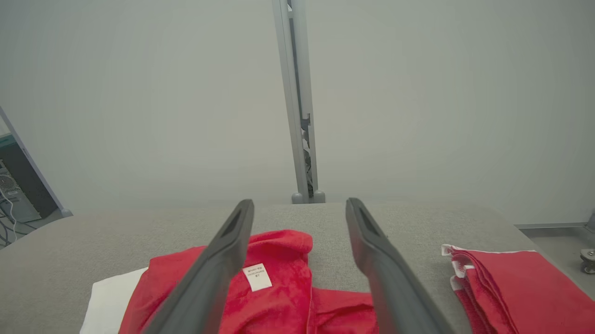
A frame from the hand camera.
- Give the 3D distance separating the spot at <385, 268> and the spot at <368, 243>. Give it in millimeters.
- About 11 mm.
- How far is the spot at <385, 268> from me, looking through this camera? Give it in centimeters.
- Around 7.1 cm.
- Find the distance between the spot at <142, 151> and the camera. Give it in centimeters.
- 75.8 cm from the camera.
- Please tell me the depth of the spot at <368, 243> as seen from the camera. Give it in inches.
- It's roughly 3.2 in from the lens.
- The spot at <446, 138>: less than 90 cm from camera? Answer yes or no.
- Yes
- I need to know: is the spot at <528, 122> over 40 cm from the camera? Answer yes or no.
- Yes
